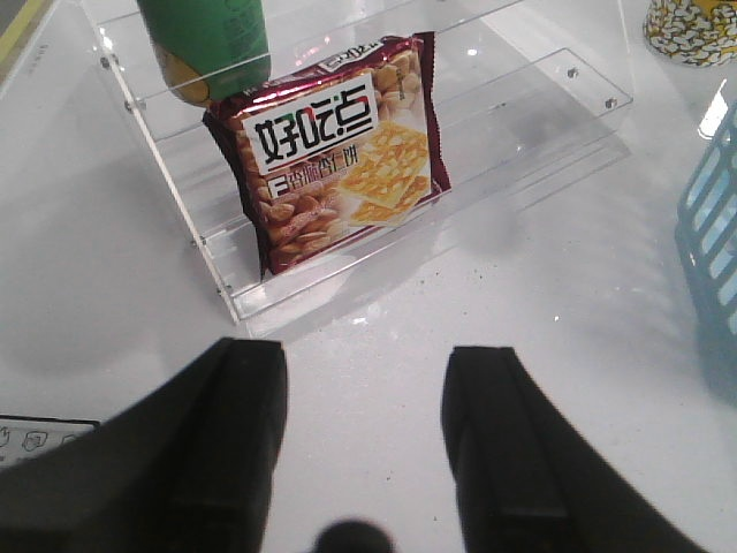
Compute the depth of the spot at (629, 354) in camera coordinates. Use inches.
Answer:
The z-distance from the camera to the spot at (629, 354) is 14.2 in.
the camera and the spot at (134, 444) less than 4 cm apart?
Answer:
No.
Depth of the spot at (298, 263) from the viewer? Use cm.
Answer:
The camera sees the spot at (298, 263) at a depth of 36.7 cm.
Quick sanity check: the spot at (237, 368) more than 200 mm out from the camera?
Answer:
No.
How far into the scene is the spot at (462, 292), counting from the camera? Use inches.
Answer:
The range from the camera to the spot at (462, 292) is 15.1 in.
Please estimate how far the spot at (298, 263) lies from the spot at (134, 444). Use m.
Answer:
The spot at (298, 263) and the spot at (134, 444) sit about 0.291 m from each other.
